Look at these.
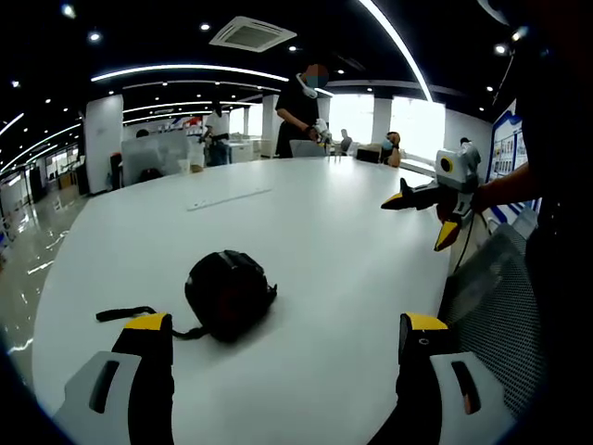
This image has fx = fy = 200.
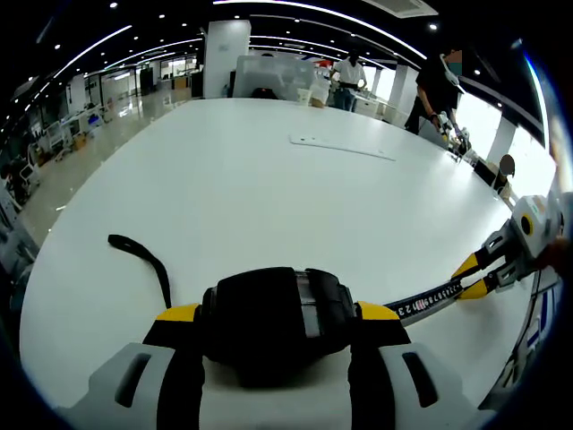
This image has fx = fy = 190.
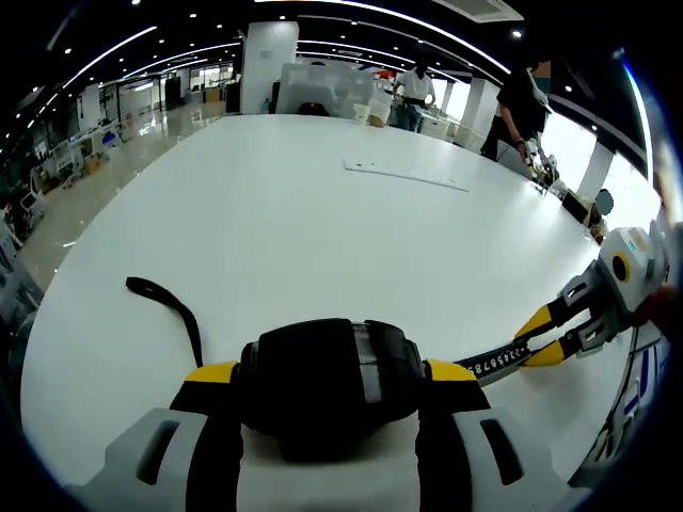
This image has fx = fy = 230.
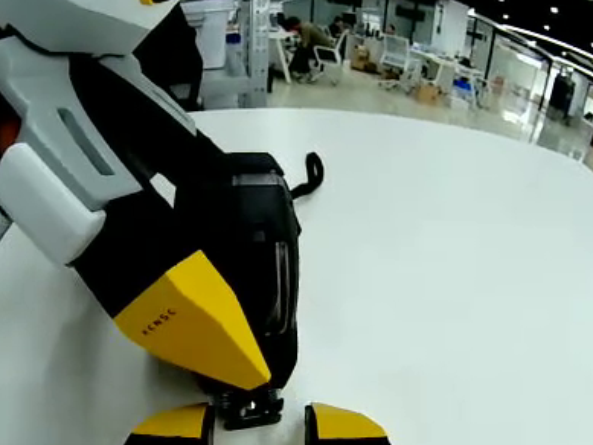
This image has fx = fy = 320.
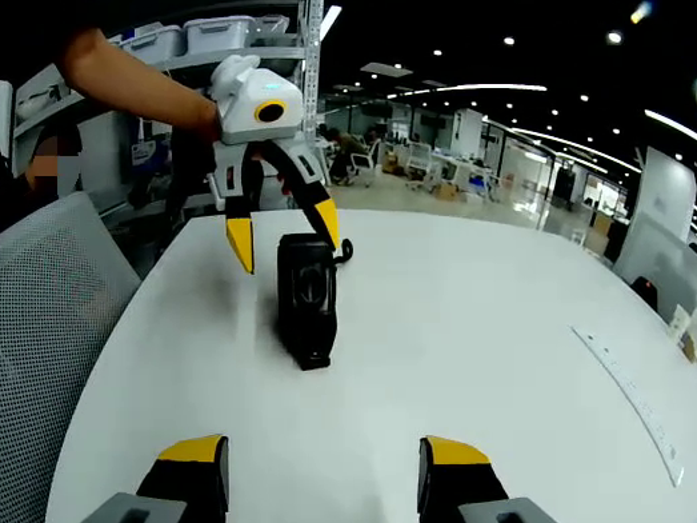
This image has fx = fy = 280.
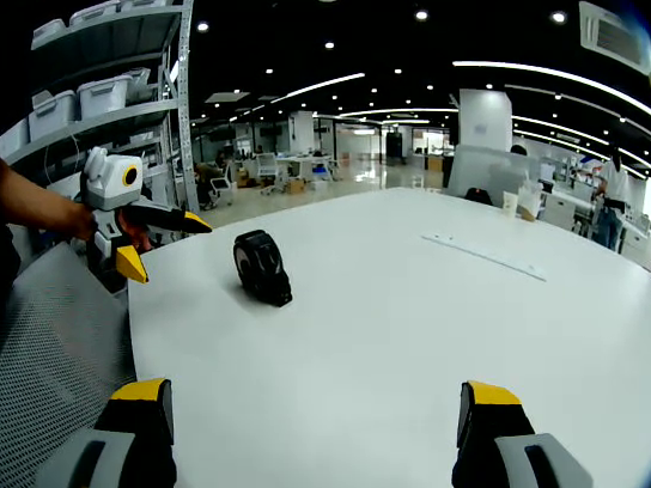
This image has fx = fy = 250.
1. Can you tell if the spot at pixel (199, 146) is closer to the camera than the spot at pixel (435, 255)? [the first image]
No
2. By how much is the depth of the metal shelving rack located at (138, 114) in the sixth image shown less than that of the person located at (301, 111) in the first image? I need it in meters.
0.827 m
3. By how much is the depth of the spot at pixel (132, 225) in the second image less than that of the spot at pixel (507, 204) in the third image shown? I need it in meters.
0.288 m
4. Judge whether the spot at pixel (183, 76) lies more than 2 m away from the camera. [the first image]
Yes
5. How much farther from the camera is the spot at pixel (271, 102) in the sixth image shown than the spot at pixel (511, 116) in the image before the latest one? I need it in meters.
0.702 m
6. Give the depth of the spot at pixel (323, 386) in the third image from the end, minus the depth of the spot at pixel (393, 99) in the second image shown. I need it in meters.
-4.037 m
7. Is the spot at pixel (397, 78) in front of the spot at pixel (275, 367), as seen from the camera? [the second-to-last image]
No
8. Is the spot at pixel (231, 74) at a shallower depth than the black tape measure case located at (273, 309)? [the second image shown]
No
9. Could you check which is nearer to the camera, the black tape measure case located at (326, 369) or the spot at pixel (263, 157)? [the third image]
The black tape measure case located at (326, 369)
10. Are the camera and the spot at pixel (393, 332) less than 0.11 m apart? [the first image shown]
No
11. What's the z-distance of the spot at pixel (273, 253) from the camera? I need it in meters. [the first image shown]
About 0.341 m
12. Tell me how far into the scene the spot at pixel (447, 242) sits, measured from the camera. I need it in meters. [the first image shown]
About 0.206 m
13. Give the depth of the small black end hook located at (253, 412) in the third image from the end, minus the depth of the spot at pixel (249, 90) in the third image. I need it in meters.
-3.325 m
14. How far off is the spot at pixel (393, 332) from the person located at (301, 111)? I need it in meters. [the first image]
About 1.709 m
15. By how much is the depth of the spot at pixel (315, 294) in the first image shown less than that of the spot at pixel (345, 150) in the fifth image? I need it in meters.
3.312 m
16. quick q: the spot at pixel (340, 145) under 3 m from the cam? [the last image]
No
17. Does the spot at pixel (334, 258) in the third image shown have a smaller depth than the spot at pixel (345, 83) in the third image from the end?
Yes
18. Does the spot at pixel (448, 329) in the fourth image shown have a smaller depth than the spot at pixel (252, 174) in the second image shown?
Yes
